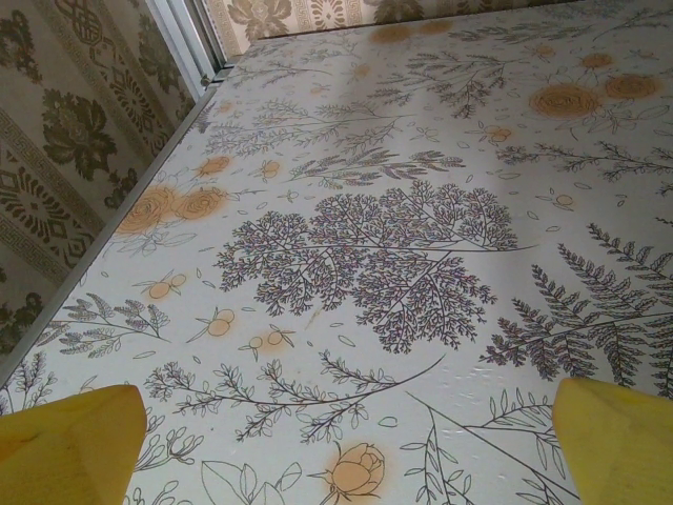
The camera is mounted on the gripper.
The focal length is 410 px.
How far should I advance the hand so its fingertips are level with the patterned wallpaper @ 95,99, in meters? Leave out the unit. 0.291
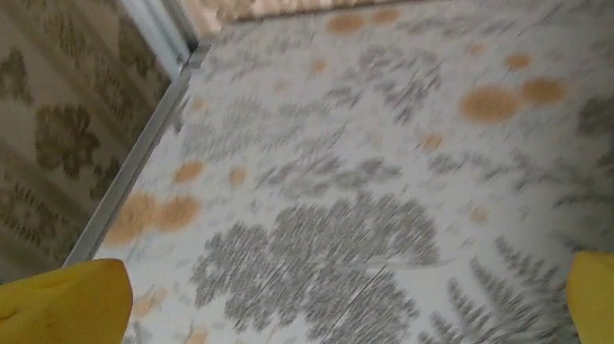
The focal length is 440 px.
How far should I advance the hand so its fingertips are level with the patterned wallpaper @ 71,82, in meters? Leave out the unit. 0.299
